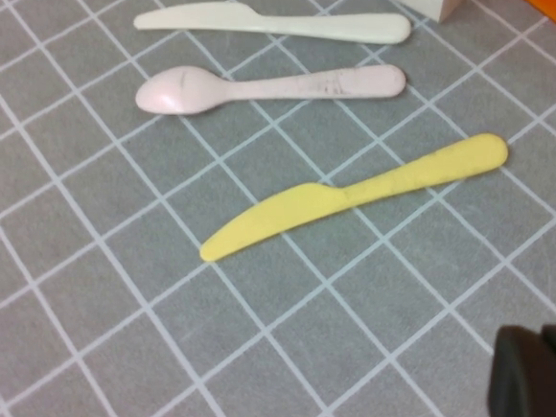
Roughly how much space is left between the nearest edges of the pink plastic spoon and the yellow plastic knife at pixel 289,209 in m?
Roughly 0.044 metres

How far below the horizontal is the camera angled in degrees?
Roughly 63°

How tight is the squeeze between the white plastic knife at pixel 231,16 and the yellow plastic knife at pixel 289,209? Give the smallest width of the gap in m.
Roughly 0.081 metres

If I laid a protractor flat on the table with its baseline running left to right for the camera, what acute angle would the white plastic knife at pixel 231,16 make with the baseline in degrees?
Roughly 9°

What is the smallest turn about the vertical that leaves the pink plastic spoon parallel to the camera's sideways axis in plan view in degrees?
Roughly 1°

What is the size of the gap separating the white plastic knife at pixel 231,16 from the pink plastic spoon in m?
Roughly 0.022 metres

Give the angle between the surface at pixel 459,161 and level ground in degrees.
Roughly 4°

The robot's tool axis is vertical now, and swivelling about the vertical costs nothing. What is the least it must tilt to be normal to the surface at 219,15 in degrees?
Roughly 1°

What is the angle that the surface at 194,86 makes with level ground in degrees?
Roughly 14°

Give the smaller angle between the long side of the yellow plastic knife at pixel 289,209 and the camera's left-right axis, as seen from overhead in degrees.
Roughly 17°

